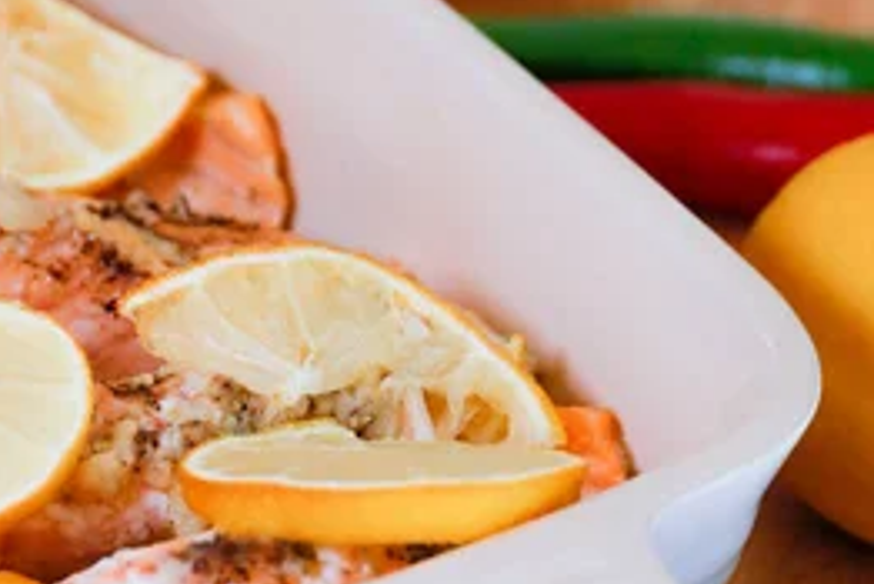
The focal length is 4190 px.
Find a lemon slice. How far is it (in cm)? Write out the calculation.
Position in the image: (345, 345)
Edges: (138, 288), (552, 405)
Size in pixels = sqrt((552 - 138)^2 + (405 - 288)^2) = 430 px
Physical size ≈ 5.7 cm
Distance from the camera = focal length * physical size / size in pixels = 4190 * 5.7 / 430 = 55.5 cm
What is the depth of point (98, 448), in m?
0.528
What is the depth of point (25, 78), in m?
0.623
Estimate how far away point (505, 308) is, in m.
0.573
